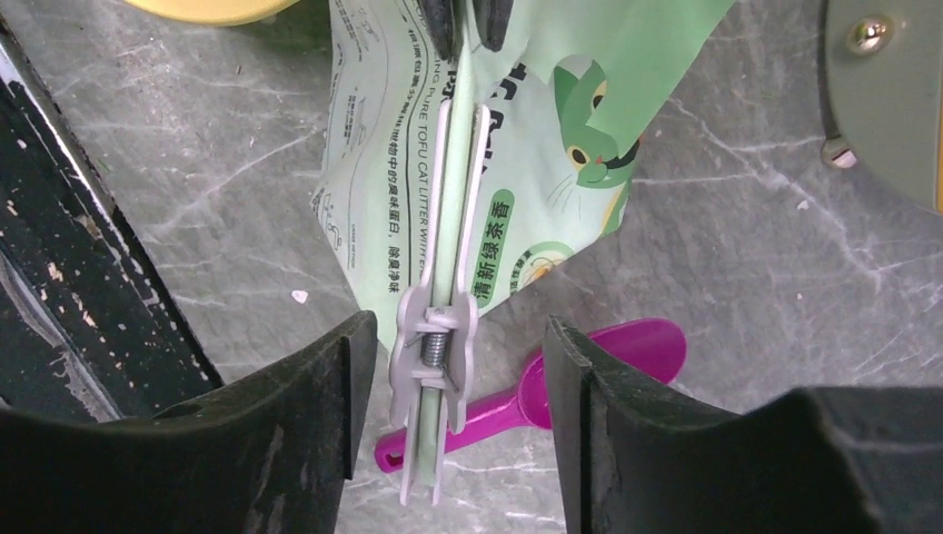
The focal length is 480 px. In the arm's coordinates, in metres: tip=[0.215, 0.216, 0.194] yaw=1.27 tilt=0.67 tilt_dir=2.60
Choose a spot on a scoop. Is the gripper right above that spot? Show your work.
Scoop: pixel (643, 342)
Where the gripper would land: (461, 325)
Gap right in the picture: about 0.144 m
Gap up in the picture: about -0.072 m
Picture right, in the arm's axes = (cos(yaw), sin(yaw)) = (cos(1.27), sin(1.27)) = (0.296, 0.955)
Picture up, in the arm's axes = (-sin(yaw), cos(yaw)) = (-0.955, 0.296)
Move = gap right * picture right + gap up * picture up = 0.144 * (0.296, 0.955) + (-0.072) * (-0.955, 0.296) = (0.111, 0.116) m
New position = tip + move = (0.215, 0.216) + (0.111, 0.116) = (0.326, 0.332) m
Distance to move = sqrt(0.111^2 + 0.116^2) = 0.161 m
Lined up (within 0.02 m)? 0.161 >= 0.02, so no
